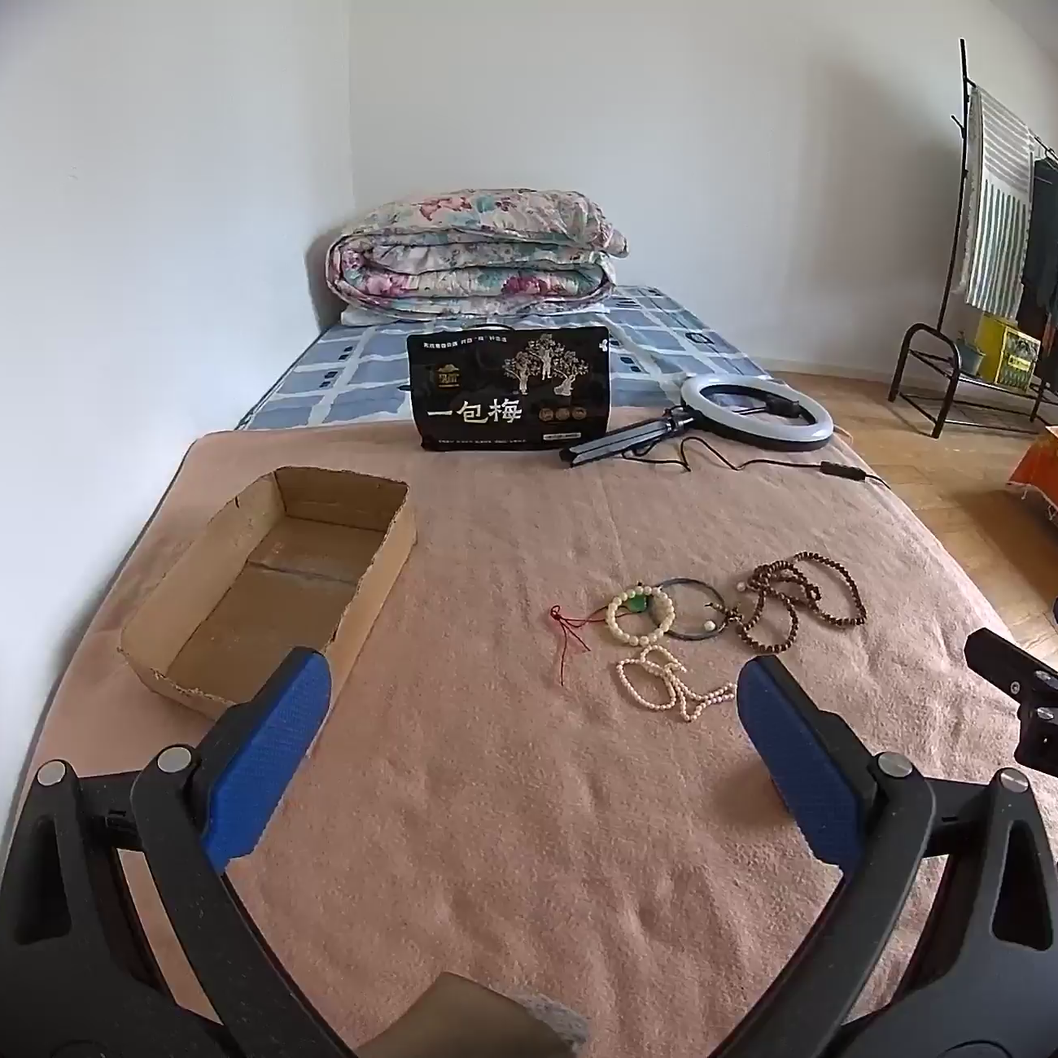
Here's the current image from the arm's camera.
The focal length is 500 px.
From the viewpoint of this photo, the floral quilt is 111.5 cm away.
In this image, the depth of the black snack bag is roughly 58.3 cm.
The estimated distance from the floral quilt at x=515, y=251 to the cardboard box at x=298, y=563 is 98.0 cm.
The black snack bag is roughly 14.6 cm across.
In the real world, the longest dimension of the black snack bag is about 23.8 cm.
